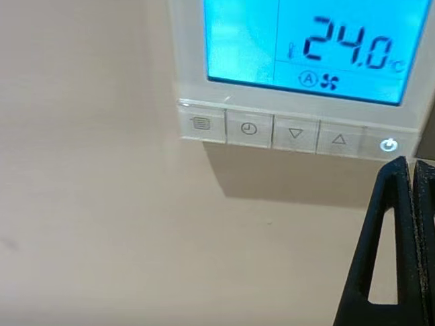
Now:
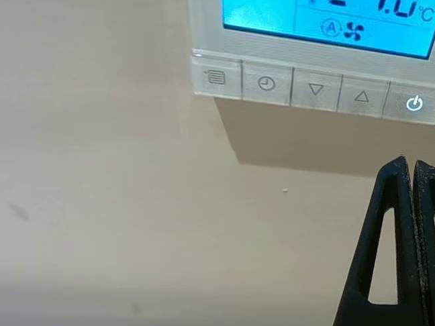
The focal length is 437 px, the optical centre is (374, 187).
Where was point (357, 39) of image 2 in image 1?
[333, 89]
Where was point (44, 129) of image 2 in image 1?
[39, 169]
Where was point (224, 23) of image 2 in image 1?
[209, 76]
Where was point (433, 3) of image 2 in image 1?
[402, 56]
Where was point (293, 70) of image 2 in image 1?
[273, 117]
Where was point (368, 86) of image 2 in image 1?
[344, 130]
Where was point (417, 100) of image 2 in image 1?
[391, 142]
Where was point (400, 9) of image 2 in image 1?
[372, 62]
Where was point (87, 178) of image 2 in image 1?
[80, 213]
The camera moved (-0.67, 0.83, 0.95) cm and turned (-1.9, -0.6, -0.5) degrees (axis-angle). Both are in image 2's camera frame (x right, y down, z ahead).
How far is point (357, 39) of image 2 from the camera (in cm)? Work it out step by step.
In image 1: (333, 89)
Lens distortion: small
Corrected for the turn = (333, 89) rotated by (1.9, 0.6, 0.5) degrees = (338, 73)
Disparity in y = 73 - 39 = 34 px
Pixels from centre = 73 - 187 = -114 px
Depth = (focal length × move down - pixels from centre × move ahead) / disparity = (437 × 0.83 - (-114) × 0.95) / 34 = (362.71 - (-108.3)) / 34 = 471.01 / 34 = 13.9 cm
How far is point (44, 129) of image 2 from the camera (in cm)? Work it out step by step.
In image 1: (39, 169)
Lens distortion: too large to triangulate
Estimated depth ≈ 17.1 cm
